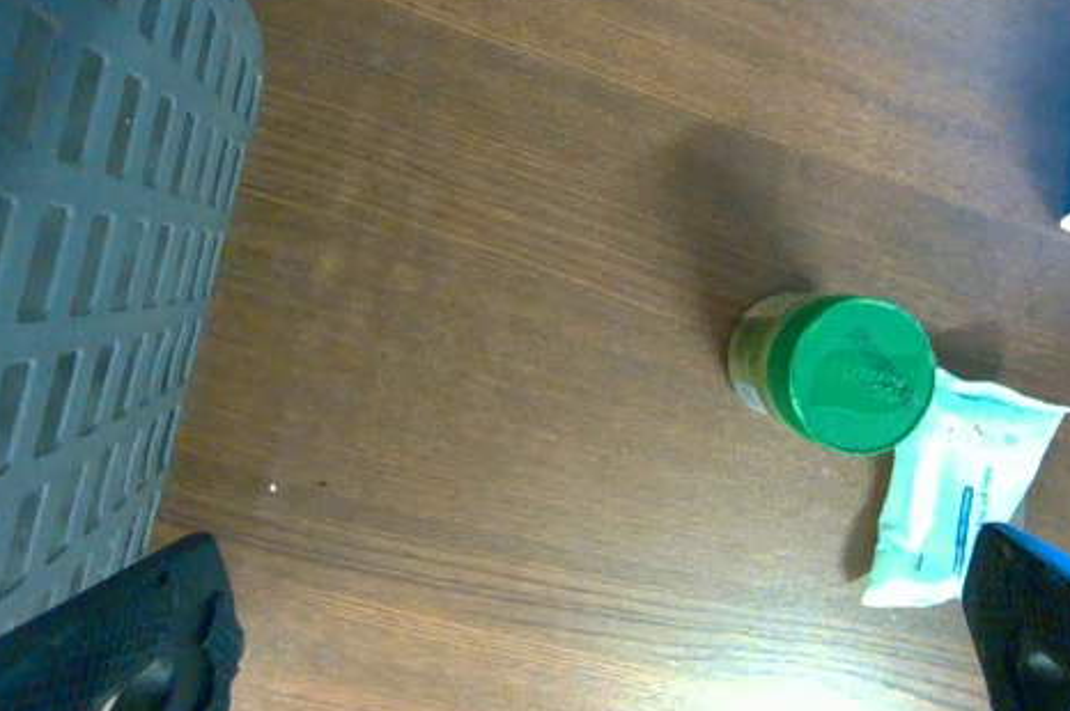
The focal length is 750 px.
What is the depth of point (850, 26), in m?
0.40
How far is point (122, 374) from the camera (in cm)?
24.4
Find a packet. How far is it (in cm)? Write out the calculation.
Location: (965, 462)
Edges: (887, 606), (1006, 388)
Apparent size = sqrt((1006 - 887)^2 + (606 - 388)^2) = 248 px
Real size: about 13.3 cm
Distance = focal length * real size / apparent size = 750 * 13.3 / 248 = 40.2 cm
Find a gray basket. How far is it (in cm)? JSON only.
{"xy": [67, 63], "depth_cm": 16.1}
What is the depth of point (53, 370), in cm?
19.1
